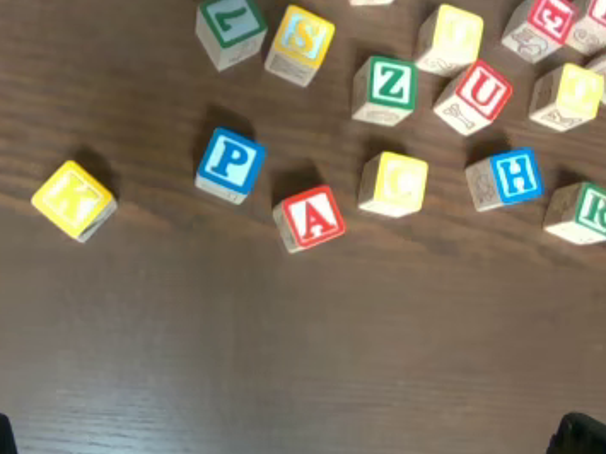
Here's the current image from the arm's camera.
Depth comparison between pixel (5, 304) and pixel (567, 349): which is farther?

pixel (567, 349)

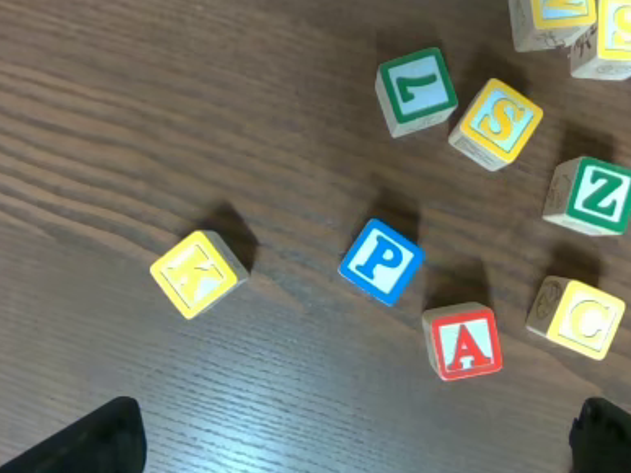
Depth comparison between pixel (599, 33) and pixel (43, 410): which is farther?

pixel (43, 410)

